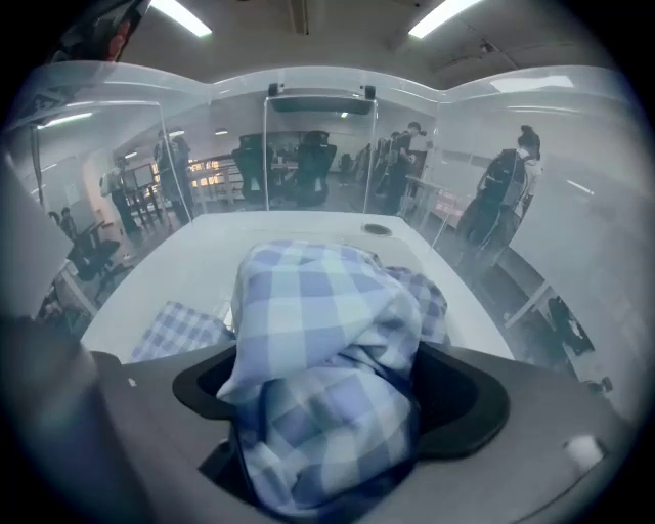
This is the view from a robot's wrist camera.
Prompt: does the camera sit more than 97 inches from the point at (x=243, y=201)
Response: no

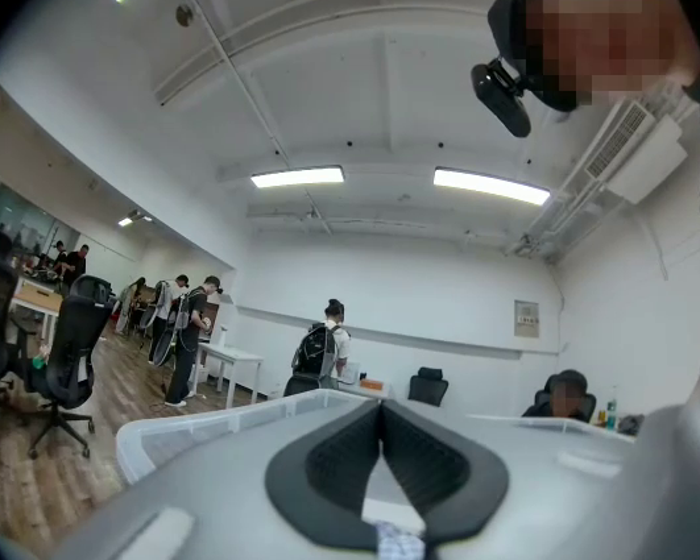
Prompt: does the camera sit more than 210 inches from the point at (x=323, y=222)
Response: no

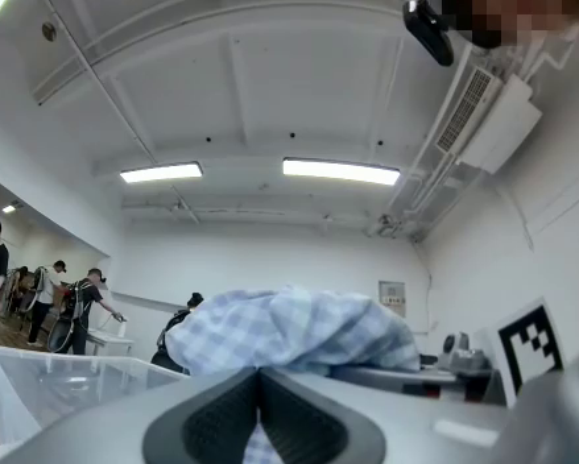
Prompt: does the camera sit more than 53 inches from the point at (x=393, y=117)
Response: yes

